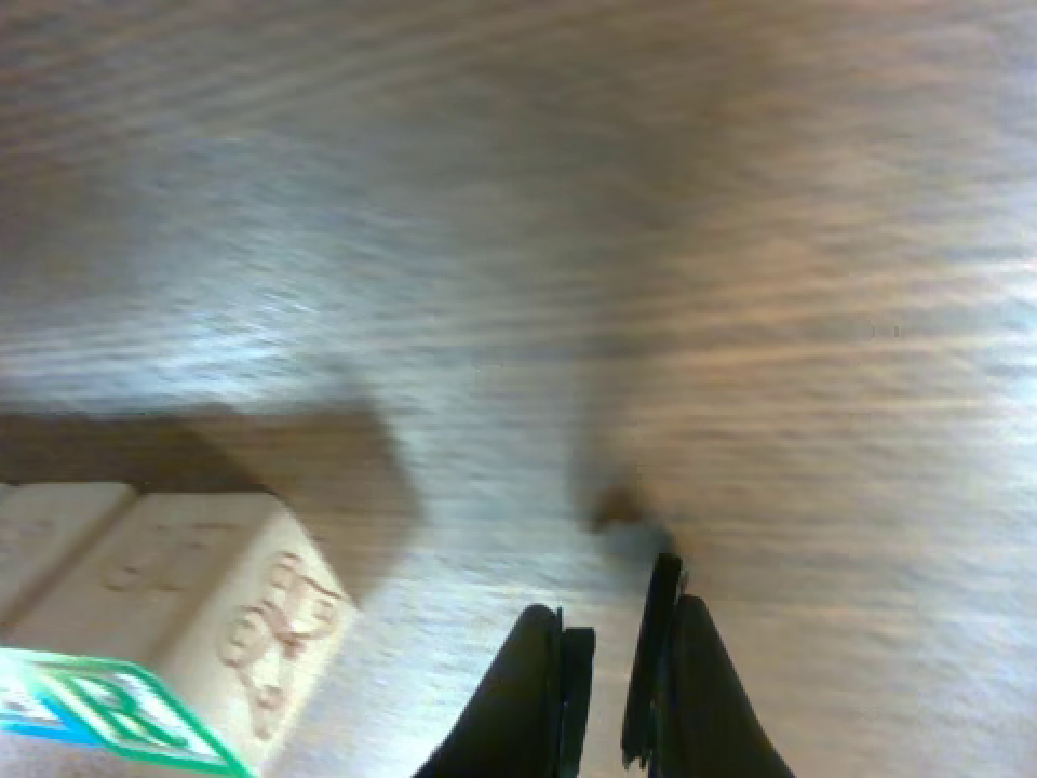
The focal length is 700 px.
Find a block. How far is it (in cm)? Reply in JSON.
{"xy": [199, 597], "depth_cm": 9.9}
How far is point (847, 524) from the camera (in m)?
0.085
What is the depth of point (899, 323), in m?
0.068
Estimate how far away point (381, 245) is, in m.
0.078
